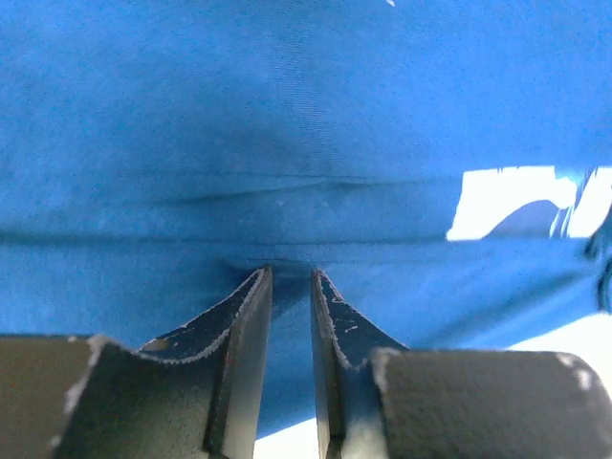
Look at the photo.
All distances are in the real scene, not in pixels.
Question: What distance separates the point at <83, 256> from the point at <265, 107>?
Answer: Around 8.5 cm.

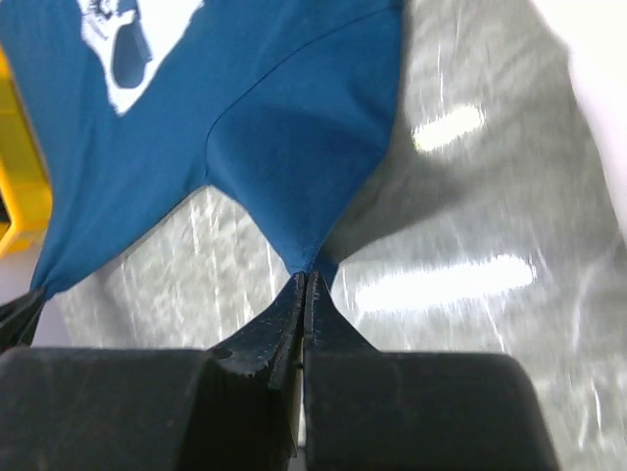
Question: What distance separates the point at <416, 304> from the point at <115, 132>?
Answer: Around 38.6 cm.

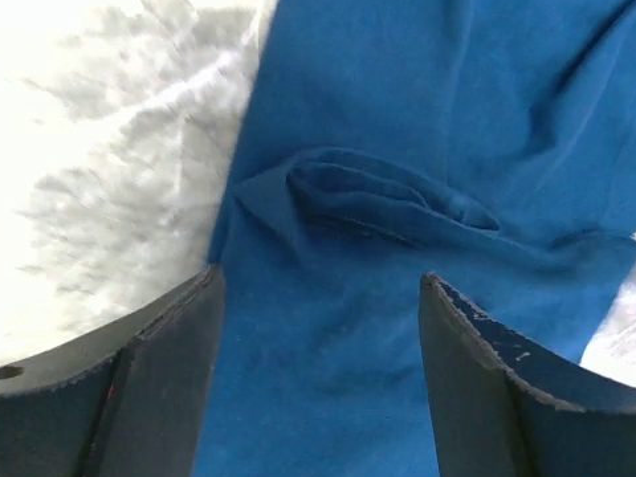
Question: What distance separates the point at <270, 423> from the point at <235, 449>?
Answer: Around 1.9 cm.

